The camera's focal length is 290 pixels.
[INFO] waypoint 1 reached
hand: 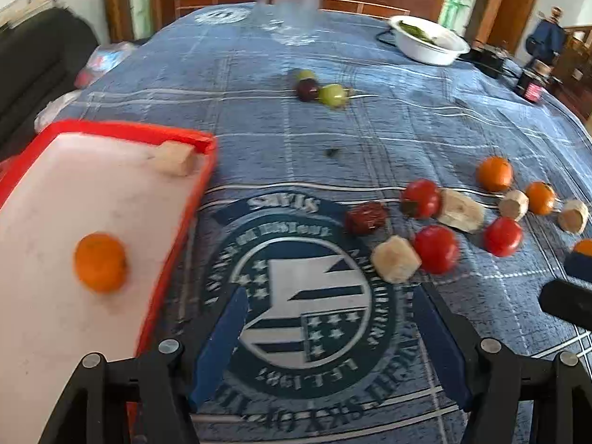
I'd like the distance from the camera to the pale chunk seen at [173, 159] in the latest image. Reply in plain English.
18.9 cm, roughly.
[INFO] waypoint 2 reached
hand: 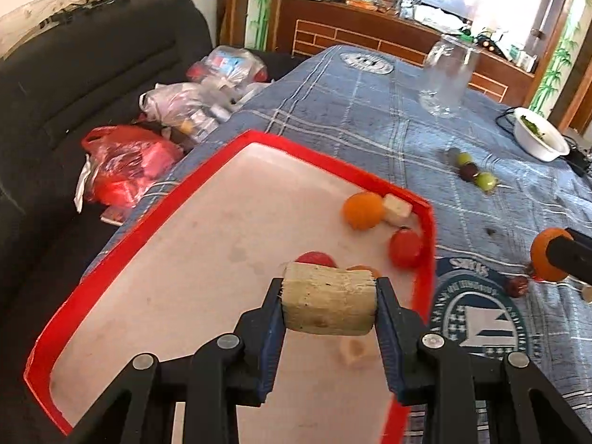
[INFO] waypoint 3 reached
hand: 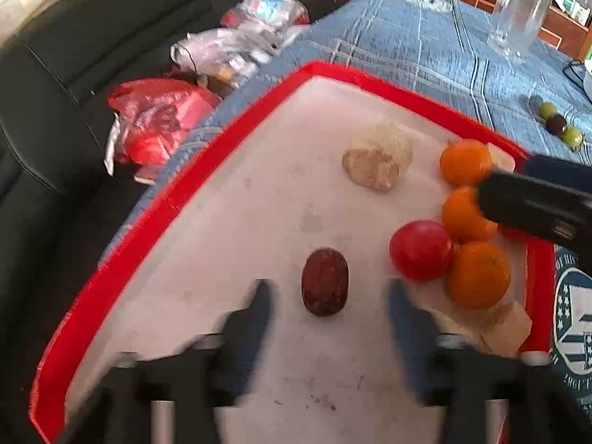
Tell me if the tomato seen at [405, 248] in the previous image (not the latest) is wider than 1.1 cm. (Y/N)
Y.
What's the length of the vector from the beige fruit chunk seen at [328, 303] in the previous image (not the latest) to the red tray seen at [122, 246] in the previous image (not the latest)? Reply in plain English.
About 14.6 cm.
